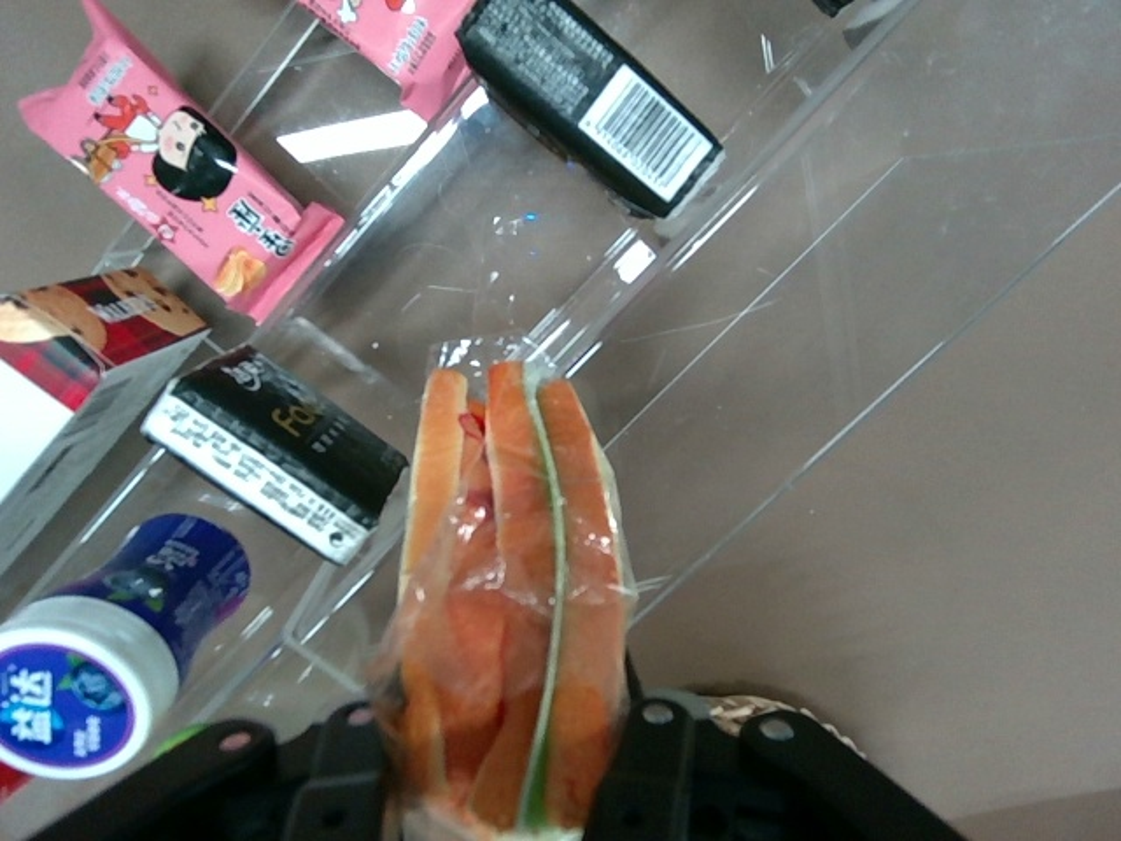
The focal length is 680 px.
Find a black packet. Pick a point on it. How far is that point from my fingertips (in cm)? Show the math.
Where the fingertips would meet: at (525, 653), depth ≈ 15.5 cm
Black packet: at (239, 419), depth ≈ 20.5 cm
Forward = object depth - fingertip depth = 20.5 - 15.5 = 5.0 cm
Right of the fingertips ≈ -9.0 cm
Down from the fingertips ≈ -5.4 cm
Straight-line distance = √(forward² + right² + down²) = √(5.0² + (-9.0)² + (-5.4)²) = 11.6 cm
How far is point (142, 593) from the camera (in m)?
0.219
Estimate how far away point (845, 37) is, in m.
0.216
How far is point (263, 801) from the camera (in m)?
0.097
